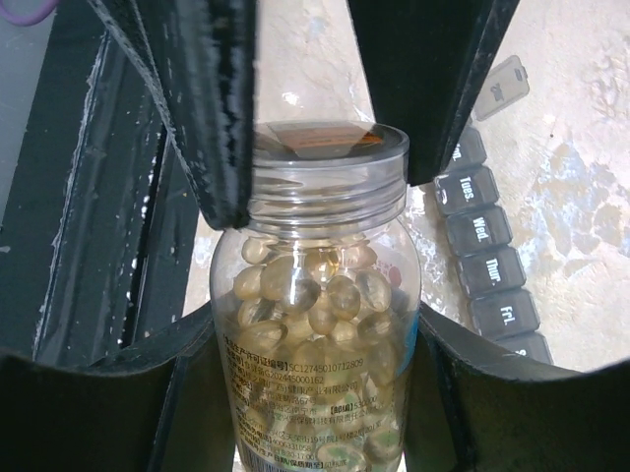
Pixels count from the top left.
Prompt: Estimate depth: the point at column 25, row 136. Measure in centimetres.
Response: The camera is 30.4 centimetres from the point at column 25, row 136.

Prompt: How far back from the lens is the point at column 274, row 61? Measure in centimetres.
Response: I'd estimate 30.7 centimetres.

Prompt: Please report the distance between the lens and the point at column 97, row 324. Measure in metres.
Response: It's roughly 0.281 metres from the lens.

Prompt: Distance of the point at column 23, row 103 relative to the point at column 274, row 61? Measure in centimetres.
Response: Estimated: 20.6 centimetres.

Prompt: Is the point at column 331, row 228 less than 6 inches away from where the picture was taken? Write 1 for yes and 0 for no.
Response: 1

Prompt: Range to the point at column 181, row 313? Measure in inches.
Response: Estimated at 11.1 inches.

